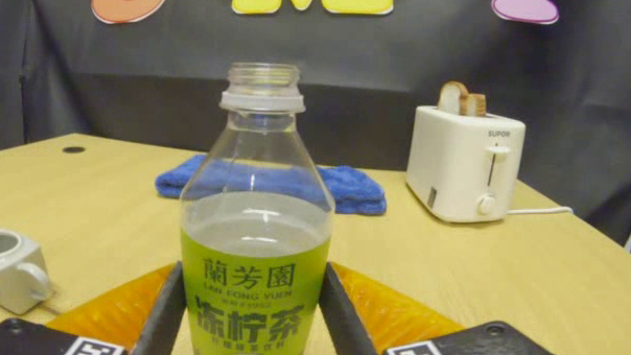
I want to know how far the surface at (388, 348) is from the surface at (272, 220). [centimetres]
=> 6.4 centimetres
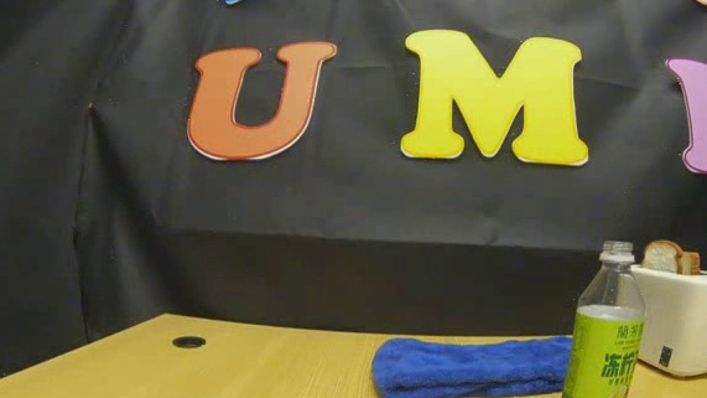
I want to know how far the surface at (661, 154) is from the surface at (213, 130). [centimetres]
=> 83.1 centimetres
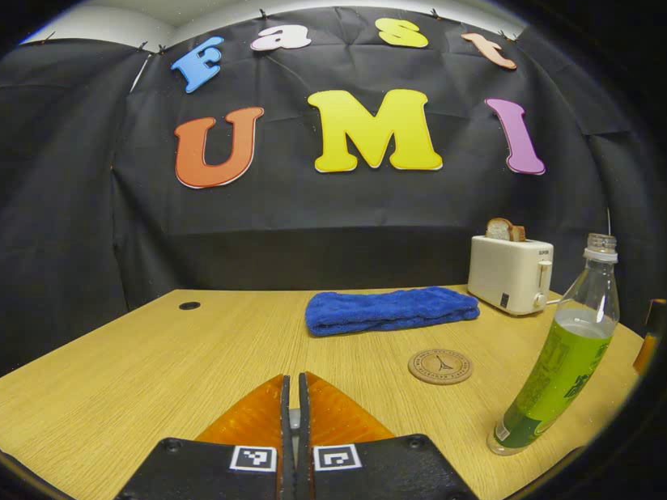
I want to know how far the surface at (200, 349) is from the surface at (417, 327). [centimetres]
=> 35.3 centimetres
